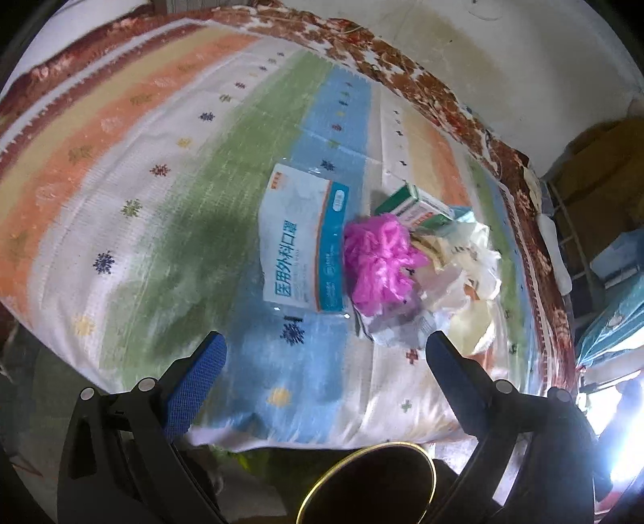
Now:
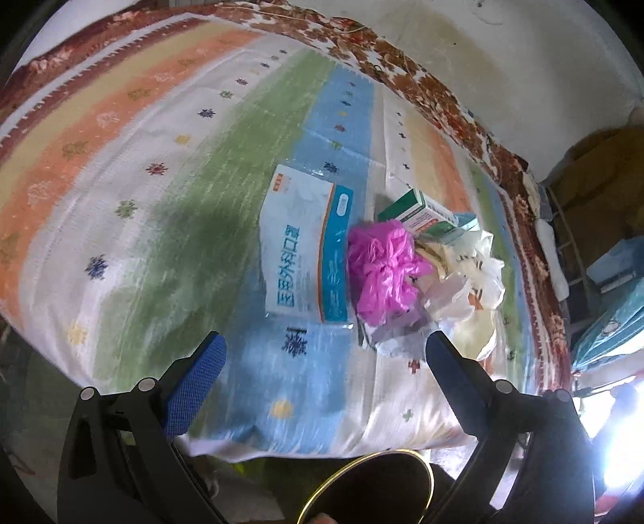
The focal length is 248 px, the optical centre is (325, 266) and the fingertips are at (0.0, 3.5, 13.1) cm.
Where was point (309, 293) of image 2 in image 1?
[306, 284]
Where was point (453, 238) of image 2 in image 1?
[449, 231]
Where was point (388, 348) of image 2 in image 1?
[384, 338]
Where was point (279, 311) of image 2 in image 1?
[277, 301]
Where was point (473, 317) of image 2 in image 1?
[470, 308]
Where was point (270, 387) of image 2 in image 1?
[269, 375]
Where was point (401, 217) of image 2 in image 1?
[396, 211]
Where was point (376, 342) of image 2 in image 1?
[372, 332]
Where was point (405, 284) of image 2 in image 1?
[400, 275]
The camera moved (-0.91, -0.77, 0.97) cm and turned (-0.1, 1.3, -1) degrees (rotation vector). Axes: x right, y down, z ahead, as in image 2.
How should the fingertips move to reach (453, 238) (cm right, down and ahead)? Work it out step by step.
Same point in image 1: (449, 231)
Lens distortion: too large to triangulate
Depth ≈ 28.4 cm
Right of the camera ≈ 16.3 cm
Down from the camera ≈ -3.5 cm
From the fingertips = (right, down, depth) - fingertips = (16.3, -3.5, 28.4) - (0.0, 3.5, 13.1) = (16.3, -7.0, 15.3) cm
Would closing now pinch that exact spot? no
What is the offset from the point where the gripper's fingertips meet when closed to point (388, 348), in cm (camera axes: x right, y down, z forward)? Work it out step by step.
Same point in image 1: (384, 338)
Lens distortion: too large to triangulate
Depth ≈ 24.2 cm
Right of the camera ≈ 6.5 cm
Down from the camera ≈ 8.5 cm
From the fingertips = (right, down, depth) - fingertips = (6.5, 8.5, 24.2) - (0.0, 3.5, 13.1) = (6.5, 5.0, 11.1) cm
Would closing now pinch that exact spot? no
